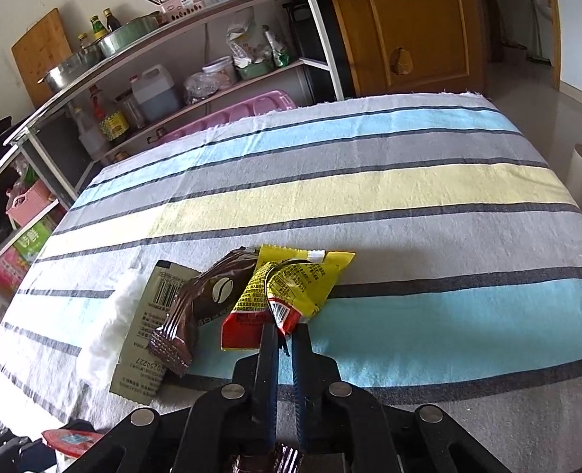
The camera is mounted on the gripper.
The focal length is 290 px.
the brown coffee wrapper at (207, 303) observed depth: 13.6 cm
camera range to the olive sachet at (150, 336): 13.3 cm
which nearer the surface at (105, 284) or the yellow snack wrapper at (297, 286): the yellow snack wrapper at (297, 286)
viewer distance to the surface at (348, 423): 6.3 cm
